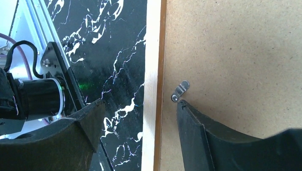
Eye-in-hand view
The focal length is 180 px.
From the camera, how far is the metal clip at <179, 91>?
Approximately 6.0 inches.

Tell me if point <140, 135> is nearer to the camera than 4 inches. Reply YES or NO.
NO

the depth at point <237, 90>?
It's roughly 4.9 inches from the lens.

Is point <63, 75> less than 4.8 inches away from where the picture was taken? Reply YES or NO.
NO

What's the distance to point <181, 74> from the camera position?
Somewhere near 6.0 inches.

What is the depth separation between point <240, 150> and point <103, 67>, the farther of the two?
7.4 inches farther.

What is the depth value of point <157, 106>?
It's roughly 6.6 inches from the lens.

